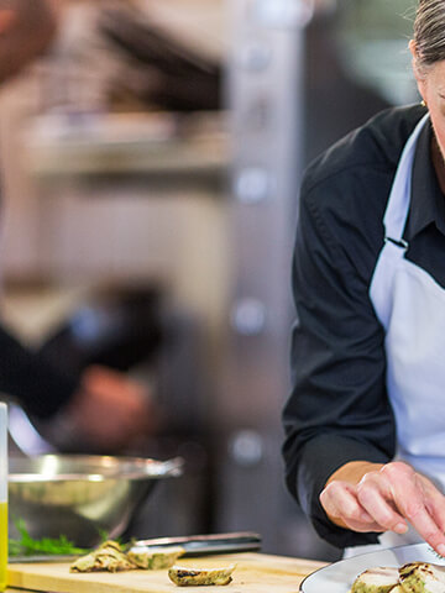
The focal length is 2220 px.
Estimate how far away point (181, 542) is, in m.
2.074
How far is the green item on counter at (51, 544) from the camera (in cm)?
205.4
